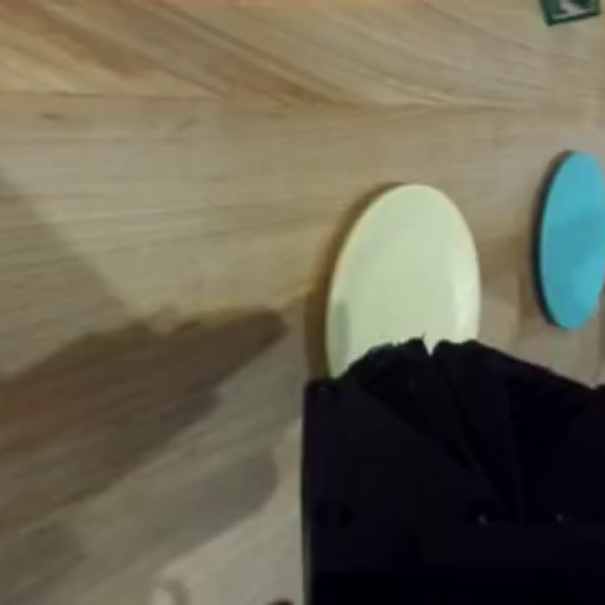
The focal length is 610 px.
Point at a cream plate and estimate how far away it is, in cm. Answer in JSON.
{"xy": [404, 294], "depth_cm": 27.5}
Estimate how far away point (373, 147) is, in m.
0.252
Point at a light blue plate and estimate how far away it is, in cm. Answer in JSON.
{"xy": [575, 212], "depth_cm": 40.1}
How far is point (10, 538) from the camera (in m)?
0.159
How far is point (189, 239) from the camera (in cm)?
19.1
